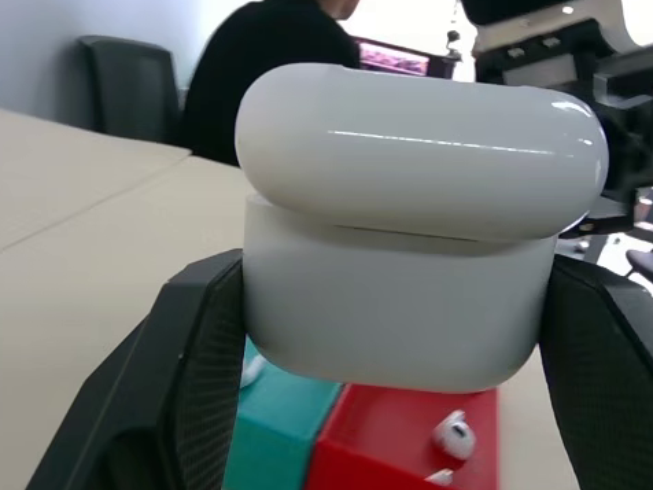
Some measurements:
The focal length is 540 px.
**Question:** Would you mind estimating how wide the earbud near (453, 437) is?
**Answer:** 2.1 centimetres

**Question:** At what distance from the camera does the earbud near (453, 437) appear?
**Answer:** 27.7 centimetres

